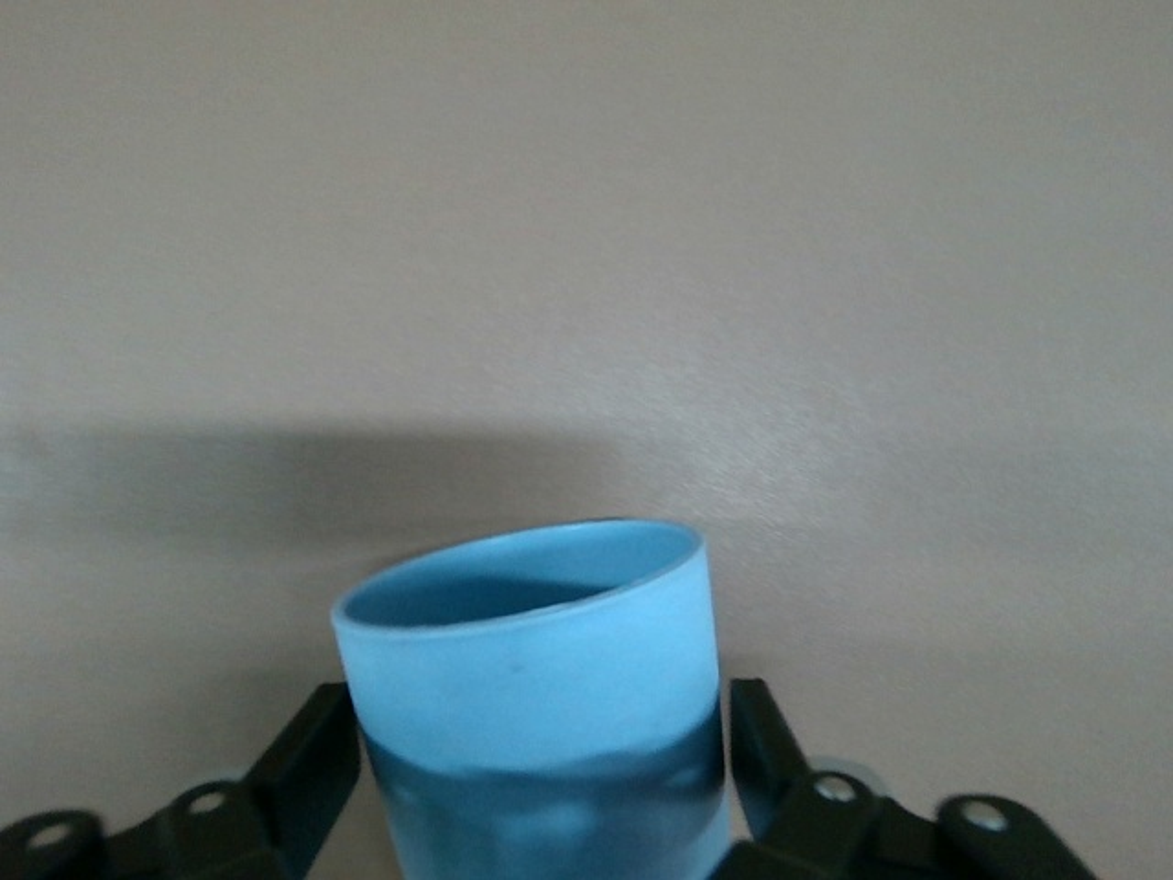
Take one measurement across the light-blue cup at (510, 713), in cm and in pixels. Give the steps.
True size ≈ 6.8 cm
Edge pixels: (363, 728), (717, 693)
Size in the image = √((717 - 363)² + (728 - 693)²) = 356 px
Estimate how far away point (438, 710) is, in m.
0.120
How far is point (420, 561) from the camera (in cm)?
17.1
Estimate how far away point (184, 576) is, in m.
0.184
